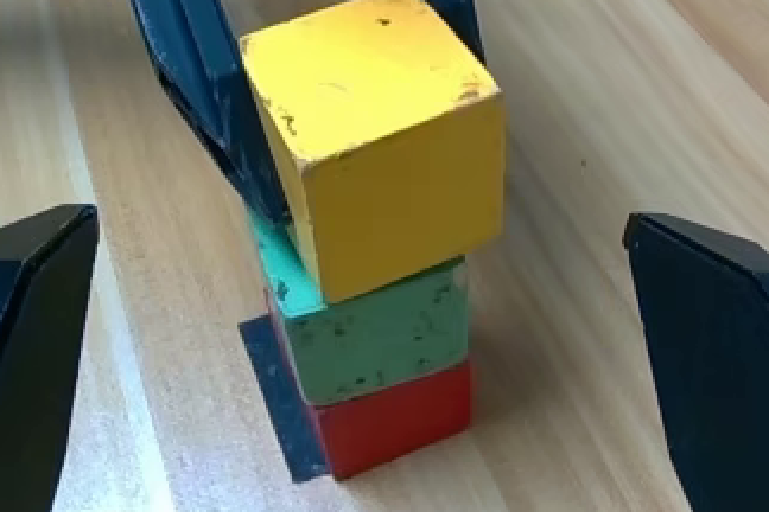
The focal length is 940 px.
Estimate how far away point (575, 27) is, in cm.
33.5
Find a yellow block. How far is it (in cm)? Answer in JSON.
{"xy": [392, 183], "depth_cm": 17.1}
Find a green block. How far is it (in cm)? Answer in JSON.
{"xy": [366, 330], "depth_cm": 19.9}
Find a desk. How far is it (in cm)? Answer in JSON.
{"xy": [606, 32], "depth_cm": 33.0}
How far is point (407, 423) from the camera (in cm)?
23.1
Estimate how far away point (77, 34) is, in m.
0.37
